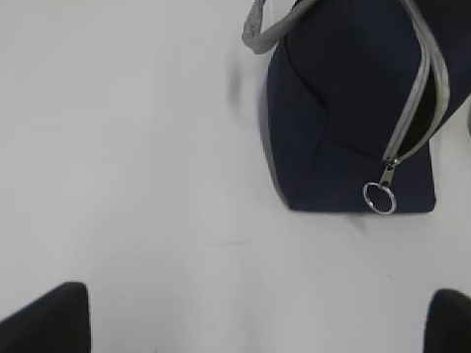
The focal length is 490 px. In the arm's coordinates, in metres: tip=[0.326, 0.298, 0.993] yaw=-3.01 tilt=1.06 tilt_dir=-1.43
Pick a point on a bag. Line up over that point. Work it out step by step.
Bag: pixel (371, 91)
Spot straight below the gripper: below the image
Error right in the image: about 0.069 m
Error up in the image: about 0.196 m
Image right, in the arm's axes = (cos(yaw), sin(yaw)) = (cos(-3.01), sin(-3.01)) = (-0.991, -0.131)
Image up, in the arm's axes = (-sin(yaw), cos(yaw)) = (0.131, -0.991)
Move = error right * image right + error up * image up = 0.069 * (-0.991, -0.131) + 0.196 * (0.131, -0.991) = (-0.043, -0.203) m
Target = tip + move = (0.326, 0.298) + (-0.043, -0.203) = (0.283, 0.095) m
Length of the move = sqrt((-0.043)^2 + (-0.203)^2) = 0.208 m
Lined up before the move (within 0.02 m)? 0.208 >= 0.02, so no
